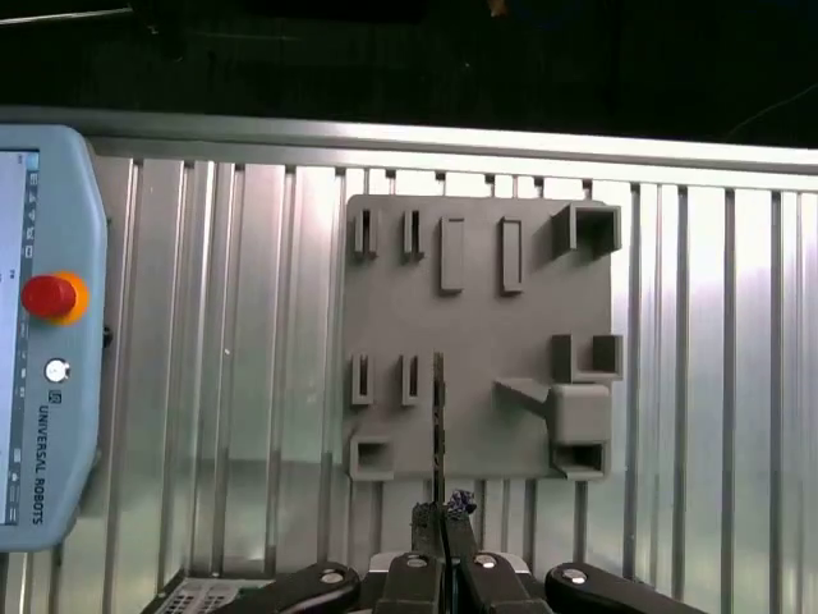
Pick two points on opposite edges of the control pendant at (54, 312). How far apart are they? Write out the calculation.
Real size ~ 29.0 cm
Endpoints: (54, 125), (54, 545)
Size in pixels = 545 - 125 = 420 px
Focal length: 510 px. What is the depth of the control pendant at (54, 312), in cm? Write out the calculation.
Distance from the camera = focal length * real size / size in pixels = 510 * 29.0 / 420 = 35.2 cm
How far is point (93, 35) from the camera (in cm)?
116.3
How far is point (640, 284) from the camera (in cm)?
40.5
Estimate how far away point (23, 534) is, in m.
0.338
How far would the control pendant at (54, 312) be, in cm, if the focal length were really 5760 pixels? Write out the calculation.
Distance from the camera = focal length * real size / size in pixels = 5760 * 29.0 / 420 = 397.7 cm
